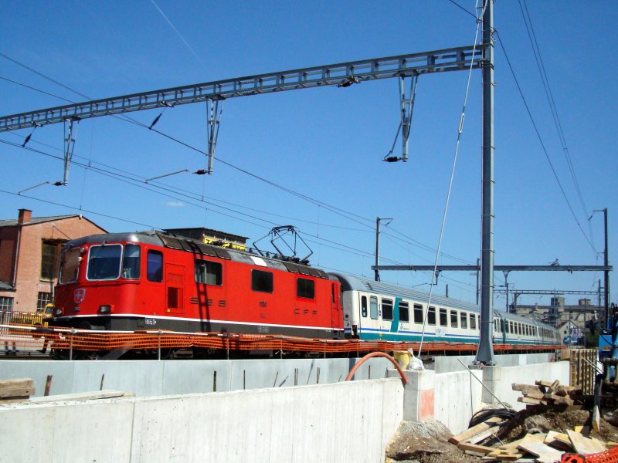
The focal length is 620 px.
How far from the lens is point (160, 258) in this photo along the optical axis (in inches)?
623

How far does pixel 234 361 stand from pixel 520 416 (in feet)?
21.0

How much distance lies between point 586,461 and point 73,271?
40.7 feet

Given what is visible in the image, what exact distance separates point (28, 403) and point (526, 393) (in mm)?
11002

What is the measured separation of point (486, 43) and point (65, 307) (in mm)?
12535

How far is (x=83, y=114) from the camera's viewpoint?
18.5 meters

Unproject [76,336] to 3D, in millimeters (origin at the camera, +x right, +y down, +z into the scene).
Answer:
(-5263, 2391, 14133)

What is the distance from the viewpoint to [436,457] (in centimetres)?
1012

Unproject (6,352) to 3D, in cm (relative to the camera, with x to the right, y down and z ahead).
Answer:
(-765, 306, 1577)

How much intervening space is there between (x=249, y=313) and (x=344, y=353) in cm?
537

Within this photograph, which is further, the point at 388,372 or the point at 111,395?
the point at 388,372

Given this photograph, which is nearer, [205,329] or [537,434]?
[537,434]

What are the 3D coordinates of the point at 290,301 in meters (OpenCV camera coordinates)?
(-0.62, 2.30, 20.47)

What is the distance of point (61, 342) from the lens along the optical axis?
13.7 meters

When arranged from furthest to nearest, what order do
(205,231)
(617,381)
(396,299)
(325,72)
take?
(205,231) > (396,299) > (325,72) > (617,381)

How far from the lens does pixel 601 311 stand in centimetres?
6888

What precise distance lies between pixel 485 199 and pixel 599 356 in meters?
9.45

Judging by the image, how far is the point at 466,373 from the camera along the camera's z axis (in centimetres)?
1435

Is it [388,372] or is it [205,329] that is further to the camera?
[205,329]

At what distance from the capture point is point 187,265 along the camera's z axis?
16547 mm

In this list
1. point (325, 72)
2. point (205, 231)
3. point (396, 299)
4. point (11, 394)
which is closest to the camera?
point (11, 394)

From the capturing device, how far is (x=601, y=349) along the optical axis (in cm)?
2239

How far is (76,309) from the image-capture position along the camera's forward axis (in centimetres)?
1523
